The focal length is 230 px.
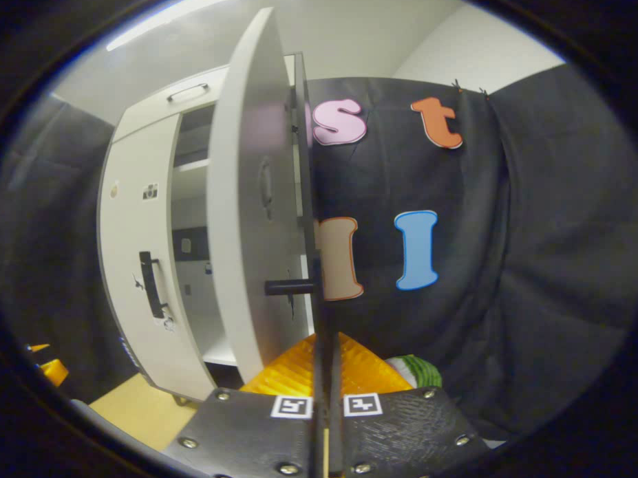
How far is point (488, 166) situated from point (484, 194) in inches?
5.07

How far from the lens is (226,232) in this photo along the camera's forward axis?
0.295ft

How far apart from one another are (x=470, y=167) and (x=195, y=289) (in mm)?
1084

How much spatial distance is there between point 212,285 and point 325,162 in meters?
0.60

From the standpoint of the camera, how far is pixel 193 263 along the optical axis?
646 millimetres

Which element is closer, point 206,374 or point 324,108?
point 206,374

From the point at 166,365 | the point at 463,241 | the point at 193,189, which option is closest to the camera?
the point at 166,365

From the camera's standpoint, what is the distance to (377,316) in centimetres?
73.7

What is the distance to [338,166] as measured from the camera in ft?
2.29

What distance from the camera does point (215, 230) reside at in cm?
9.0

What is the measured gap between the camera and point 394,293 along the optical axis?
72.1 centimetres

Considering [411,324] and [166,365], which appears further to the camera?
[411,324]

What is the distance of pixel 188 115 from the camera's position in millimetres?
362

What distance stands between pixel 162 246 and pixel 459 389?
56.13 inches

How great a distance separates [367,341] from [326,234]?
0.49 m

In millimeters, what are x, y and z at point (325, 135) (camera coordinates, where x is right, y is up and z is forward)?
(19, 413, 700)

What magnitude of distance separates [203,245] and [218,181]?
649 millimetres

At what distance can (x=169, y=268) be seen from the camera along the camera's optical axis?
34.1 cm

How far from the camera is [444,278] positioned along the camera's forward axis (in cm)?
68.6

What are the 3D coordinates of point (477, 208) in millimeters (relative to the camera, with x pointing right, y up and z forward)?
(557, 125, 623)

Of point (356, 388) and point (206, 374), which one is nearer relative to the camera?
point (356, 388)

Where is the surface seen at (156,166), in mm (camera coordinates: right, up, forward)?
(-332, 170, 336)

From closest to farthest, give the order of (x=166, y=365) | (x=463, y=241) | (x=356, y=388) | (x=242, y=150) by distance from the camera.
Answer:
(x=356, y=388) → (x=242, y=150) → (x=166, y=365) → (x=463, y=241)
